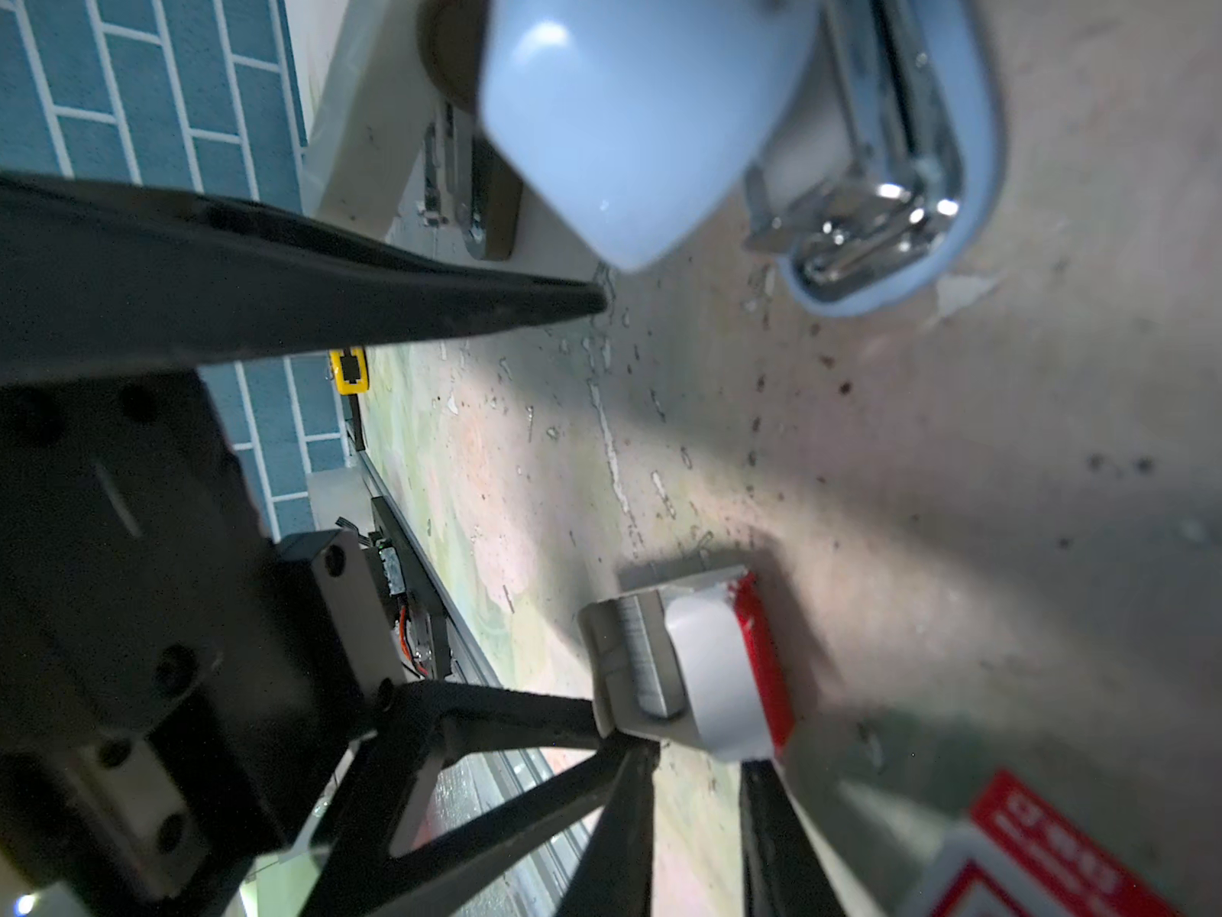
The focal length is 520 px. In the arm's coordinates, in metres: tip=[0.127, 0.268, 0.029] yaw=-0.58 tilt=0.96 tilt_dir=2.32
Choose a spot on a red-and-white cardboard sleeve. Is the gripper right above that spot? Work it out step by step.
Red-and-white cardboard sleeve: pixel (1053, 857)
Spot straight below the gripper: (750, 734)
Offset right in the picture ~ 0.052 m
Offset up in the picture ~ 0.023 m (measured in the arm's xy plane; from this camera angle, the point appears below the landing spot)
Picture right, in the arm's axes = (cos(yaw), sin(yaw)) = (cos(-0.58), sin(-0.58)) = (0.836, -0.548)
Picture up, in the arm's axes = (-sin(yaw), cos(yaw)) = (0.548, 0.836)
Move = offset right * picture right + offset up * picture up = 0.052 * (0.836, -0.548) + 0.023 * (0.548, 0.836) = (0.056, -0.009) m
Goal = tip + move = (0.127, 0.268) + (0.056, -0.009) = (0.183, 0.259) m
Length of the move = sqrt(0.056**2 + (-0.009)**2) = 0.057 m
Lined up (within 0.02 m)? 0.057 >= 0.02, so no
